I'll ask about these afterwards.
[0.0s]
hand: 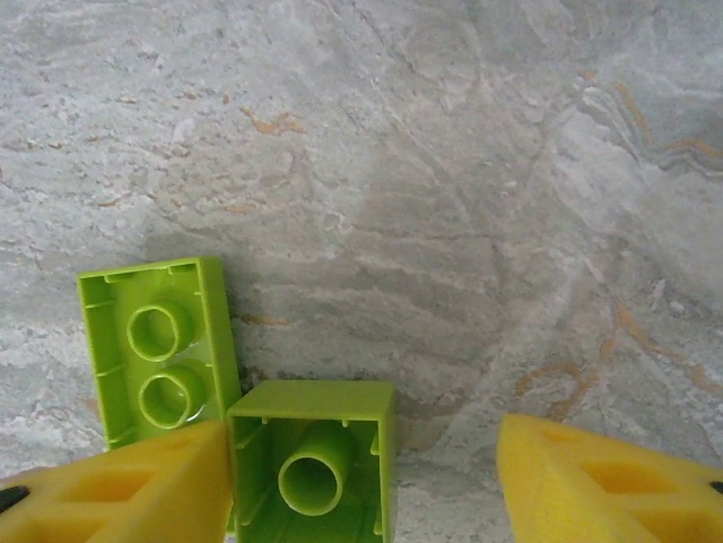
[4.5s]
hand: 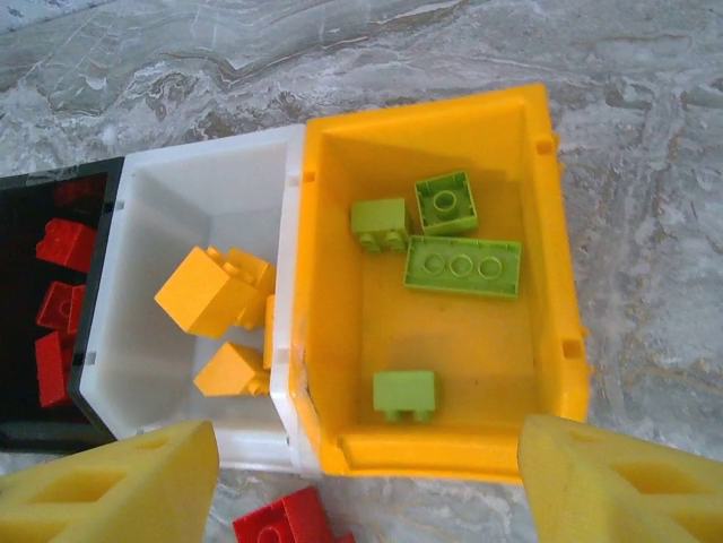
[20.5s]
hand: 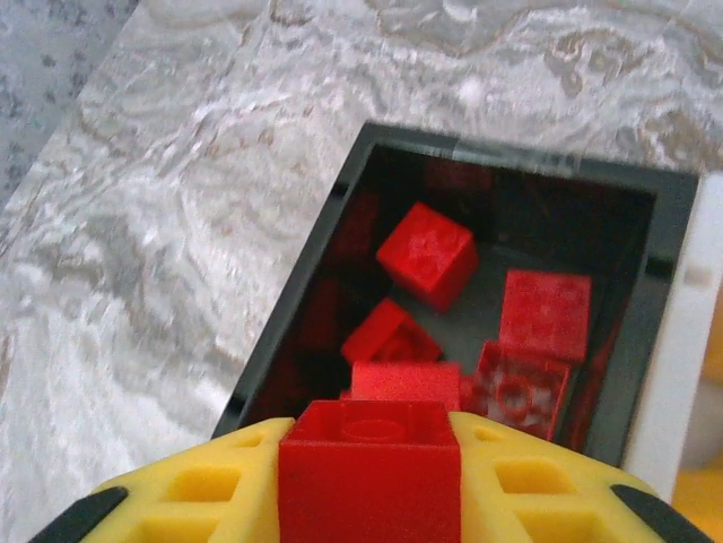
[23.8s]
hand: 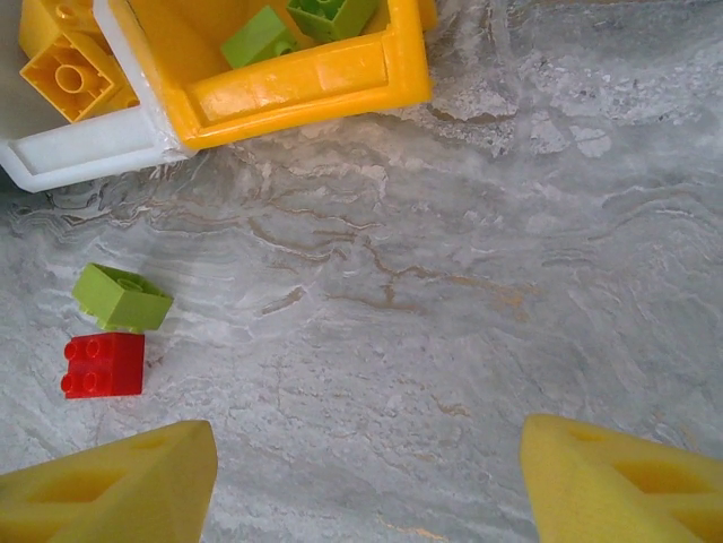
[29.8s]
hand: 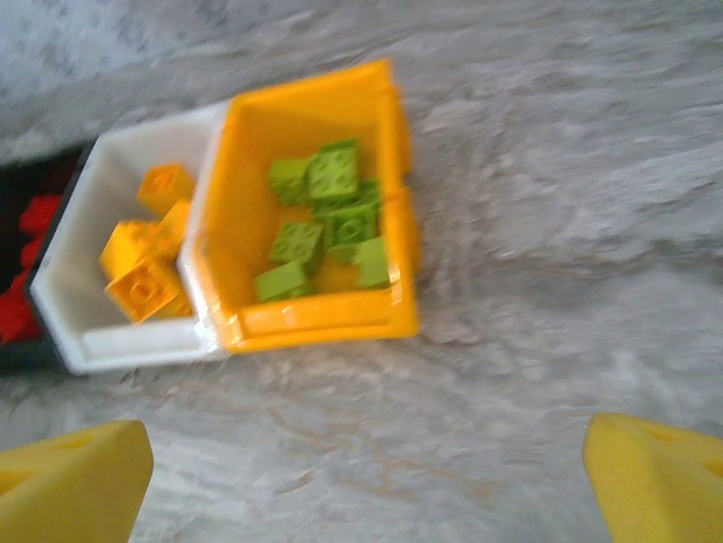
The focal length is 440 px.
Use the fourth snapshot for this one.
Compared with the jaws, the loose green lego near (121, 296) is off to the left.
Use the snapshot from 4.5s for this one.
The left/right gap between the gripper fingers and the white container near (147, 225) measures 13 centimeters left.
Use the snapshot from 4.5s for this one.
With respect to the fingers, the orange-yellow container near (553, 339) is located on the right.
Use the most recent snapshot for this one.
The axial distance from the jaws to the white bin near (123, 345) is 17 centimeters.
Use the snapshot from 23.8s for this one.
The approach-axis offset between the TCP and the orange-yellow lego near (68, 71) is 18 centimeters.
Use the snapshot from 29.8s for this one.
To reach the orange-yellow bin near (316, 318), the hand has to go left.
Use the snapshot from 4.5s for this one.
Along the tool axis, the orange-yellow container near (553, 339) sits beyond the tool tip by 8 centimeters.
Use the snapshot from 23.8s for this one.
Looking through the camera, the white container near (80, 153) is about 23 centimeters away.
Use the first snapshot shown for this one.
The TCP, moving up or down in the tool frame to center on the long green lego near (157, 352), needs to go 1 centimeter up.
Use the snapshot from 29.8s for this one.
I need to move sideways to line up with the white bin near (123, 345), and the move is 16 centimeters left.
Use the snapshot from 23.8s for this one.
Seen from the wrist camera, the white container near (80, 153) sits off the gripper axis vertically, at 3 centimeters up.
